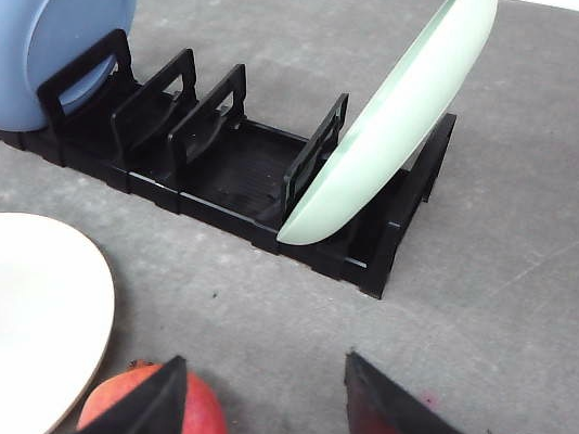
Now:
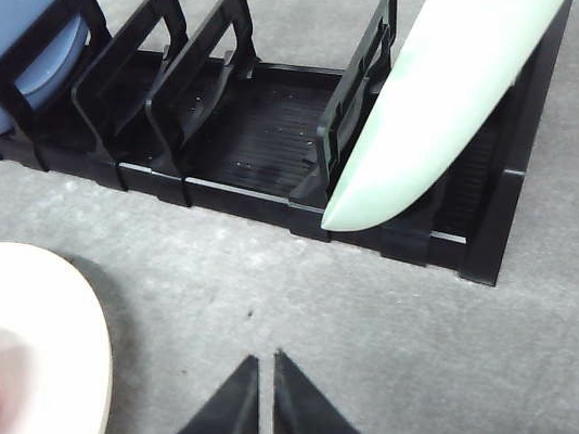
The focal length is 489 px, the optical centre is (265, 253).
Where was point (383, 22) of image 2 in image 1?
[336, 115]
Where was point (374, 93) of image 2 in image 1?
[324, 159]
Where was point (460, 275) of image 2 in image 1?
[360, 289]
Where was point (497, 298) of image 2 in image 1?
[380, 307]
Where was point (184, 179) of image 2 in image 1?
[180, 193]
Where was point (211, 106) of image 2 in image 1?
[206, 144]
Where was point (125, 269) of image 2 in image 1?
[122, 251]
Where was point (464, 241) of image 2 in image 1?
[365, 266]
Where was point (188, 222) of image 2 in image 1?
[175, 225]
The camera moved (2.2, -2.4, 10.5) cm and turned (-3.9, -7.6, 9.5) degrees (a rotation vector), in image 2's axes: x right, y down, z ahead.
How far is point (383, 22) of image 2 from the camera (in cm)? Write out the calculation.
Same point in image 1: (336, 115)
Lens distortion: small
Without the rotation = (336, 115) rotated by (3.9, 7.6, -9.5) degrees = (378, 58)
Disparity in y = 58 − 22 = 36 px
Pixels from centre = 58 − 253 = -195 px
Depth = (focal length × move down − pixels from centre × move ahead) ÷ disparity = (489 × (-2.4) − (-195) × 10.5) ÷ 36 = (-1173.6 − (-2047.5)) ÷ 36 = 873.9 ÷ 36 = 24.3 cm
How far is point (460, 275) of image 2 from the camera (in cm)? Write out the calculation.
Same point in image 1: (360, 289)
Lens distortion: small
Without the rotation = (360, 289) rotated by (3.9, 7.6, -9.5) degrees = (431, 234)
Disparity in y = 234 − 275 = -41 px
Pixels from centre = 234 − 253 = -19 px
Depth = (focal length × move down − pixels from centre × move ahead) ÷ disparity = (489 × (-2.4) − (-19) × 10.5) ÷ (-41) = (-1173.6 − (-199.5)) ÷ (-41) = -974.1 ÷ (-41) = 23.8 cm
